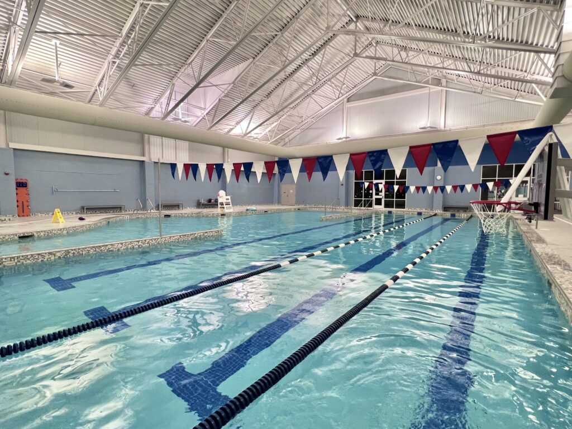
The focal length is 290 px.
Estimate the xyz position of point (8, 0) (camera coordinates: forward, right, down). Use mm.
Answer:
(7180, -6960, -5351)

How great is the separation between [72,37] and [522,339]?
12.1 metres

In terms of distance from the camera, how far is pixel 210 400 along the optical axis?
1815 mm

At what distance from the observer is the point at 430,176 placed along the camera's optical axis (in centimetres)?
1641

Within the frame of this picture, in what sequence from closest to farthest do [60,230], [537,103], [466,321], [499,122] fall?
[466,321], [60,230], [537,103], [499,122]

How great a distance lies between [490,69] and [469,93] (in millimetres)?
4019

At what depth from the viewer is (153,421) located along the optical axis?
1.63 meters

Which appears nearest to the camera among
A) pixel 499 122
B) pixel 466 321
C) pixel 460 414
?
pixel 460 414

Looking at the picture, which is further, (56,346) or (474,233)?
(474,233)

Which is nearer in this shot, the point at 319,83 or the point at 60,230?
the point at 60,230

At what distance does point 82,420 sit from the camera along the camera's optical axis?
162 centimetres

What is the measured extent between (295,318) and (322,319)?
0.91 feet

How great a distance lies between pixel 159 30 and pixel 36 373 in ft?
32.8

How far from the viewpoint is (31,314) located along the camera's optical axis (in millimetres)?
3021

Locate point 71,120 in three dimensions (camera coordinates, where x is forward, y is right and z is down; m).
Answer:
(8.78, -6.58, -2.88)

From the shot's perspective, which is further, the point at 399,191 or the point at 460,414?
the point at 399,191

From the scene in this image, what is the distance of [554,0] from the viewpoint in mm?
6098

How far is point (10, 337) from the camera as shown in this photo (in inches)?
98.9

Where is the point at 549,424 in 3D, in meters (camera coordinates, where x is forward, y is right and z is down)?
(1.58, 1.45, 1.16)

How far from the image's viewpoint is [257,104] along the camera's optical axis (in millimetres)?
14938

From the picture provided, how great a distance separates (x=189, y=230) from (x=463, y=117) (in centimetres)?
1470

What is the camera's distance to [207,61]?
36.7 feet

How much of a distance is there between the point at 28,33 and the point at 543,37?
1318 cm
